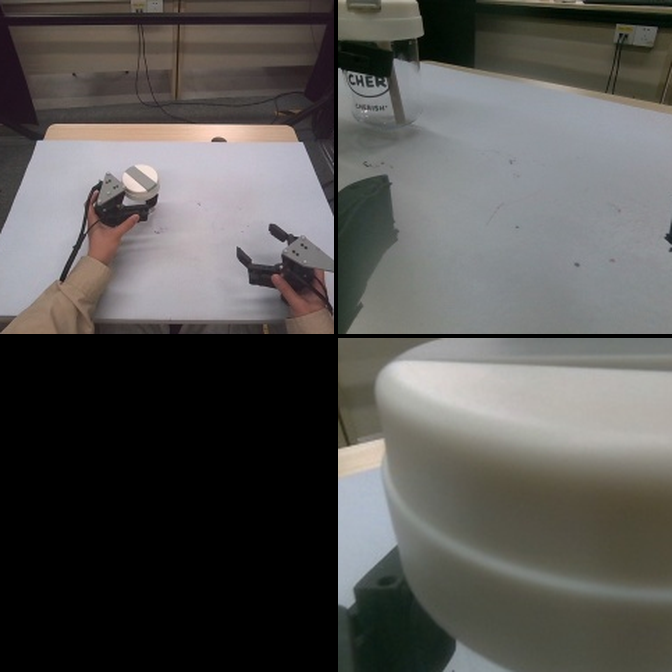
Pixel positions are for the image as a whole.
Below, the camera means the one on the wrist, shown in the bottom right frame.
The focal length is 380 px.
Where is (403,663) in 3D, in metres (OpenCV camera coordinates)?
(-0.019, 0.030, 0.077)

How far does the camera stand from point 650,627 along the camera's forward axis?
47mm

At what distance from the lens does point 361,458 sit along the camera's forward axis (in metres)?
0.374

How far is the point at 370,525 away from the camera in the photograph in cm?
24.7

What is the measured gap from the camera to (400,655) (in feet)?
0.251

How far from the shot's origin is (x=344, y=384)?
1.323 metres

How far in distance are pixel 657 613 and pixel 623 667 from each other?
1.1 centimetres

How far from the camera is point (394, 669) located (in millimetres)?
77

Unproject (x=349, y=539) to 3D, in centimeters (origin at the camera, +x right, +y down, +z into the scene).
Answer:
(-8.7, 2.0, 23.7)

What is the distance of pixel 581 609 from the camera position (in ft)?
0.159

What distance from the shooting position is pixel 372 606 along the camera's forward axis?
0.073 meters

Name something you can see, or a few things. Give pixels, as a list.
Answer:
- white lid (651, 514)
